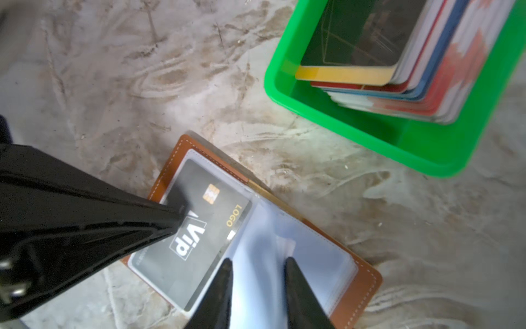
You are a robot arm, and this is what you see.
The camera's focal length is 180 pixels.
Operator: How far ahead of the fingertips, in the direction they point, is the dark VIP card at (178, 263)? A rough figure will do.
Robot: 1 inch
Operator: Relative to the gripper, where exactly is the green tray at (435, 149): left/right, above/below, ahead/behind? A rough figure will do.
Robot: right 3 inches, up 2 inches, forward 1 inch
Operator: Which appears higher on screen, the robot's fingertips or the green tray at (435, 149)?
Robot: the green tray at (435, 149)
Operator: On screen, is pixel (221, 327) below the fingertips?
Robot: yes
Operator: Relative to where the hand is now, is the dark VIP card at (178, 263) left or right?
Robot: left
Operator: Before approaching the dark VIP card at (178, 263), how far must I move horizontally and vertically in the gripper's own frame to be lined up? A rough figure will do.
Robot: left 2 inches, down 1 inch
